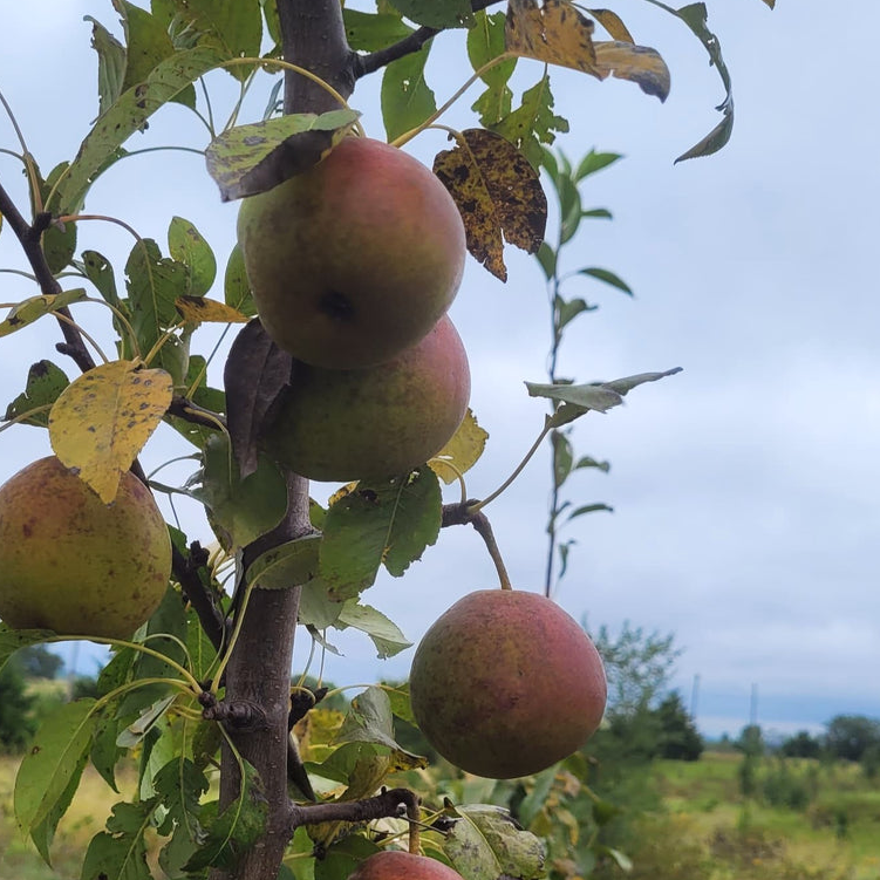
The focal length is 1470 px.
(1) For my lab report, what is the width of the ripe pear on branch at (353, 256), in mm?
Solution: I'd say 69 millimeters.
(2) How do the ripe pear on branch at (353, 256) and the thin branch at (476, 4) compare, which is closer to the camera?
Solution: The ripe pear on branch is closest.
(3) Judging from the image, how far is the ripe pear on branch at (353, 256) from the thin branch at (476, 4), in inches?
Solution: 5.3 inches or so.
